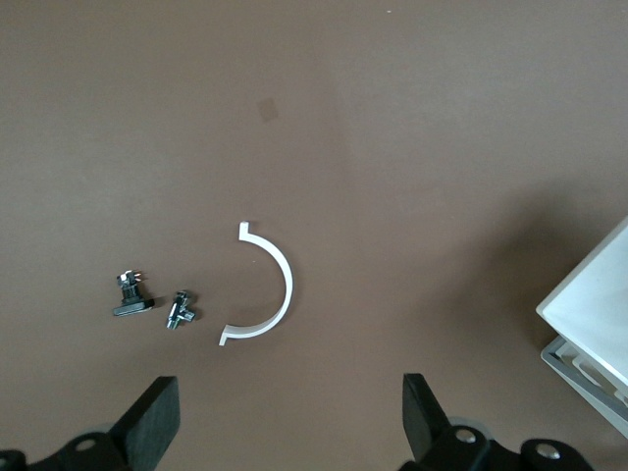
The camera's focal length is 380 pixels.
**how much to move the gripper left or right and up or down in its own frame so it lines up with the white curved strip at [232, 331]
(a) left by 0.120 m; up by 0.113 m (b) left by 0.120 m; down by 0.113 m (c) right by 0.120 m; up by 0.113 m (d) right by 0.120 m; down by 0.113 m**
b

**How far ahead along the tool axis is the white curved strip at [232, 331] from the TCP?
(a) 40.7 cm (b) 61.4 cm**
a

